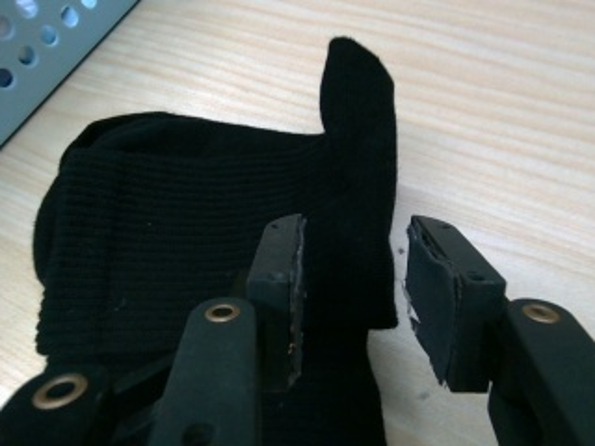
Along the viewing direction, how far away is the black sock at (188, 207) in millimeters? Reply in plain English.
Its depth is about 161 millimeters.
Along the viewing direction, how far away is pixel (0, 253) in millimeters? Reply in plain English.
Its depth is about 174 millimeters.
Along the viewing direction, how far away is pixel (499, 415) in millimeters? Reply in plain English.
Its depth is about 67 millimeters.
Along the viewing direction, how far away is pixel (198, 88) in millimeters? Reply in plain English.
Its depth is about 205 millimeters.
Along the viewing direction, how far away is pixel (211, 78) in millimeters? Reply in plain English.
Its depth is about 207 millimeters.
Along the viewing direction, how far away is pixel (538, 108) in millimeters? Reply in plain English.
Its depth is about 177 millimeters.
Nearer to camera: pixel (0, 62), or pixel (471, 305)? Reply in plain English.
Going with pixel (471, 305).
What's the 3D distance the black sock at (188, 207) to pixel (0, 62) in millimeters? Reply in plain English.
About 113 millimeters.
